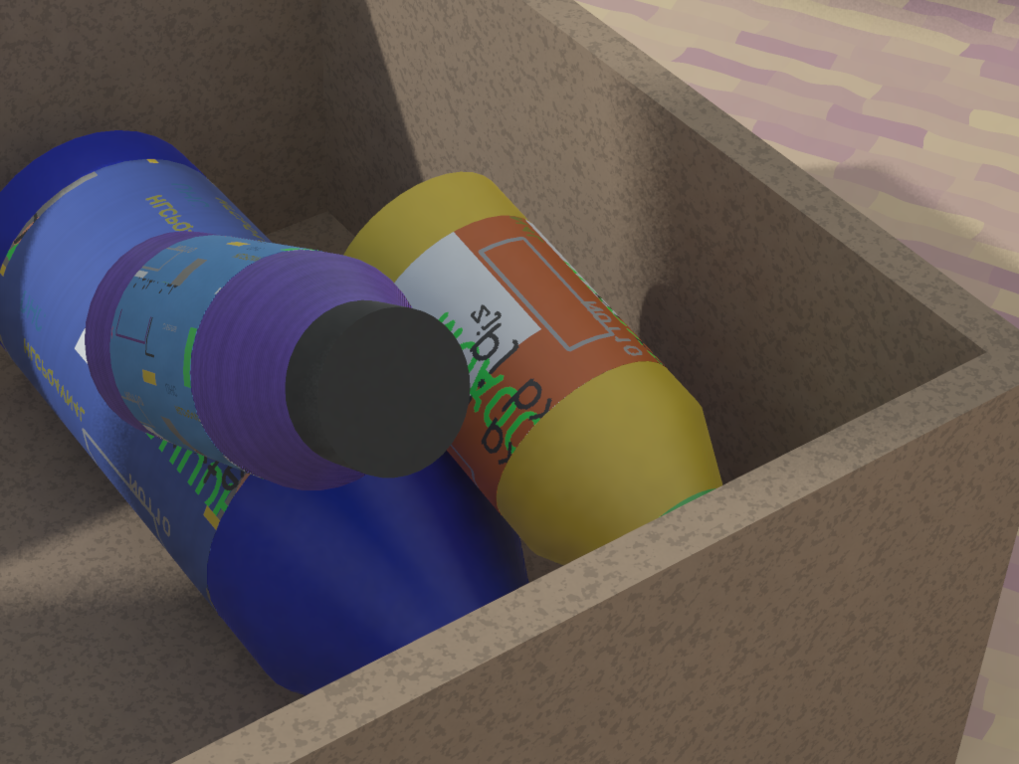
Find the depth of the bottle at (275, 360). [millimeters] Number only.
373

How far is the point at (577, 238) from me, looking through this camera? [millimeters] Number only.
506

How far off is the point at (843, 741) from the bottle at (275, 360)? [millimeters] Number only.
147

Which one is farther, camera-wise: the point at (843, 741) or the point at (432, 641)?
point at (843, 741)

